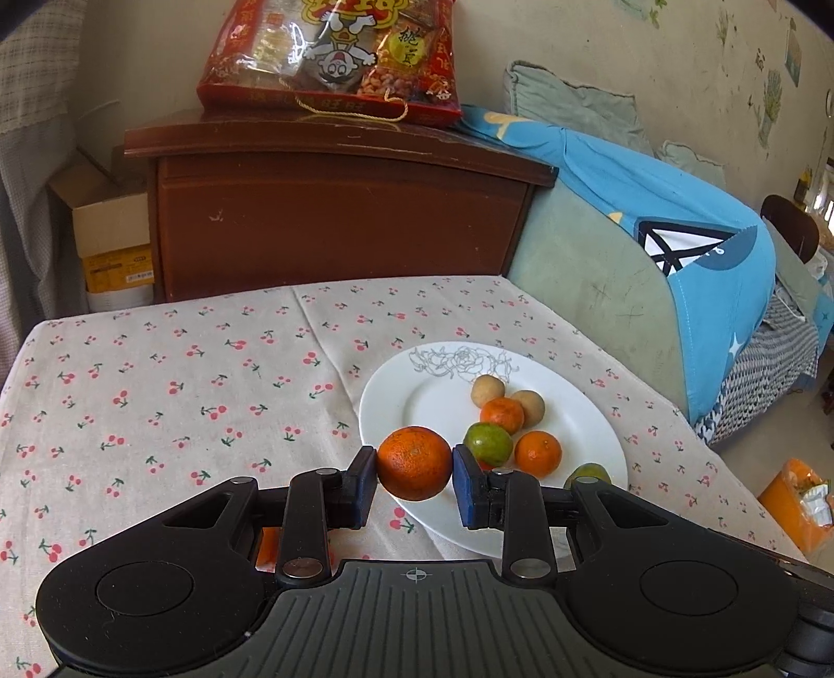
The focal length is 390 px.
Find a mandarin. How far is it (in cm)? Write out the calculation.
Location: (412, 460)
Endpoints: (414, 426), (414, 500)
Span in pixels = 500 − 426 = 74 px
True span ≈ 2.8 cm
Distance from the camera = focal length × true span / span in pixels = 390 × 2.8 / 74 = 14.8 cm
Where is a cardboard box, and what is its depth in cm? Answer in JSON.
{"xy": [108, 208], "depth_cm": 34.3}
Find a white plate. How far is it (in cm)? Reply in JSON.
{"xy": [424, 387], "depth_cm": 29.4}
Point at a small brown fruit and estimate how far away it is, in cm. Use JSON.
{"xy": [531, 401], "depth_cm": 27.5}
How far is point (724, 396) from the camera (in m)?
0.357
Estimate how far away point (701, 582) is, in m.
0.046
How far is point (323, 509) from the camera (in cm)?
8.2
